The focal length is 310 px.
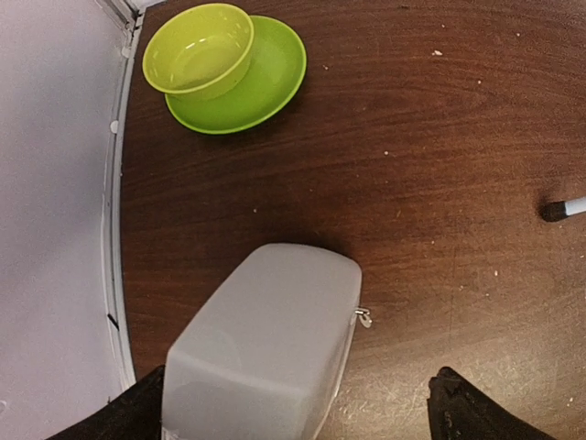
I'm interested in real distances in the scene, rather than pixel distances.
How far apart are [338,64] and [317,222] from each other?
16.7 centimetres

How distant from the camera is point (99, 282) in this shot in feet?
0.93

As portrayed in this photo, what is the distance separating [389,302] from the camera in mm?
253

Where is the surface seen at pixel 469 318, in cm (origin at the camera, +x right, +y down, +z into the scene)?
(15.2, 8.1, 24.3)

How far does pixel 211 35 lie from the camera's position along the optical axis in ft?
0.92

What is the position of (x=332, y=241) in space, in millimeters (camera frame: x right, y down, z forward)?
(28, 11, 265)

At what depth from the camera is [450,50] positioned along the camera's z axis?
0.28m

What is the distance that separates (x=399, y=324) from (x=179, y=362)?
0.718 ft

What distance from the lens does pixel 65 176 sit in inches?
10.23

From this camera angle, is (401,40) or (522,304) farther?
(401,40)

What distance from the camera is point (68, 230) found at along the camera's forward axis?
0.26 metres

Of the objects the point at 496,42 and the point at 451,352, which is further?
the point at 496,42

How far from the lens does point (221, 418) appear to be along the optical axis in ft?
0.22

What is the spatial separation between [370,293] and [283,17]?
315 millimetres

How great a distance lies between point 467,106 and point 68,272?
43.9 cm

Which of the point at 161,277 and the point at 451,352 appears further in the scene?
the point at 161,277

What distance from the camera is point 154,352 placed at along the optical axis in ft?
0.88

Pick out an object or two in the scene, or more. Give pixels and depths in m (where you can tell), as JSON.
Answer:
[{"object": "worktop", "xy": [439, 183], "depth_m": 0.261}, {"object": "metronome", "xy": [265, 353]}]
